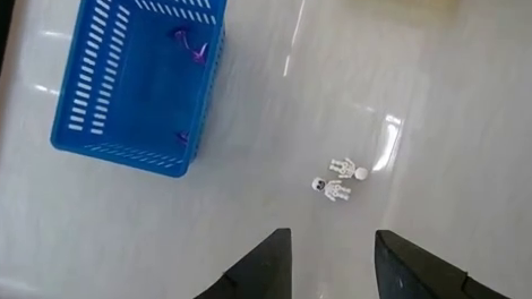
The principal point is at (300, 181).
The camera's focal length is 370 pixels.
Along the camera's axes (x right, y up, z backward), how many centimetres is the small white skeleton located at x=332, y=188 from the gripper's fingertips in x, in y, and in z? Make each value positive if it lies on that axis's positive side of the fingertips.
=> (1.8, 1.2, -22.5)
